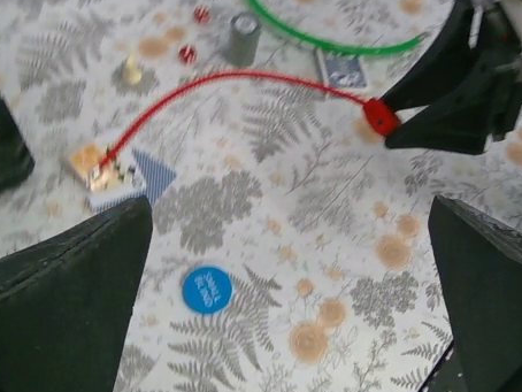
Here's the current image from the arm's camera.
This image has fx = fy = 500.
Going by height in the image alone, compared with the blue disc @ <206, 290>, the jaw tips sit higher.
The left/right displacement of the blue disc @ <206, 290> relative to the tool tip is 9.2 cm left.
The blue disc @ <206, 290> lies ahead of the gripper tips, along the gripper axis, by 13.3 cm.
